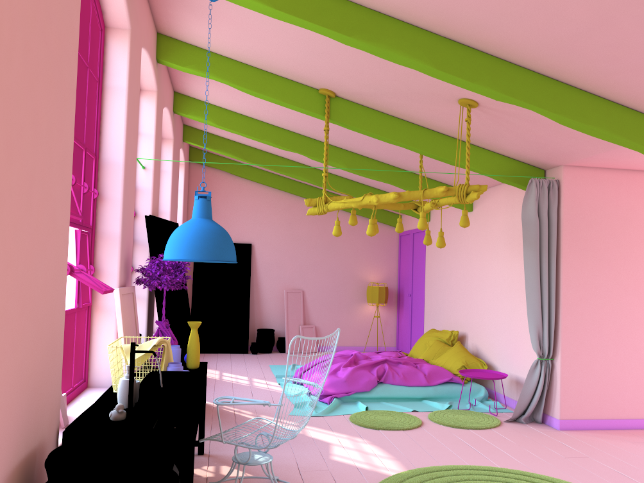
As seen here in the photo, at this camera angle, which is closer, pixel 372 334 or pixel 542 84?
pixel 542 84

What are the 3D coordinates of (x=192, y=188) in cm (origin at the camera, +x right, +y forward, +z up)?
(-265, 1161, 107)

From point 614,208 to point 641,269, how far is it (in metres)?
0.76

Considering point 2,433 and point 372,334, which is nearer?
point 2,433

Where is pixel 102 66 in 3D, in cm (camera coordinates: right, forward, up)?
(-172, 447, 137)

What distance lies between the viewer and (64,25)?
2736 millimetres

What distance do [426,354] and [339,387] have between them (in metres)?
1.81

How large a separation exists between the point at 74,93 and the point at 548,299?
5324mm

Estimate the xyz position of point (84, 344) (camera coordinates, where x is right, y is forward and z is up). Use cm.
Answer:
(-179, 427, -77)

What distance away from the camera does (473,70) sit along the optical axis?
443cm

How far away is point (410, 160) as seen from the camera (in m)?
7.97

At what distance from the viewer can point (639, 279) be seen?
6480 millimetres

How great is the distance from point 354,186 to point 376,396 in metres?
4.19

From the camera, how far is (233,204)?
38.5 ft

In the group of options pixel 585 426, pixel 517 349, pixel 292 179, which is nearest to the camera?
pixel 585 426

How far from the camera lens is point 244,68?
6.17 metres

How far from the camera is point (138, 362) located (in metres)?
3.75

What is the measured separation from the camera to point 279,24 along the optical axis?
5.03 m

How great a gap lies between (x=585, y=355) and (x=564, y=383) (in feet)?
1.31

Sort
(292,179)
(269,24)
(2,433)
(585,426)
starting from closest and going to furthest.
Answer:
1. (2,433)
2. (269,24)
3. (585,426)
4. (292,179)

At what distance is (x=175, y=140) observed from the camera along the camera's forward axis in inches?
335

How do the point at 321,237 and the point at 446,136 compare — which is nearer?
the point at 446,136

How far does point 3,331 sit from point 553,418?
588 centimetres
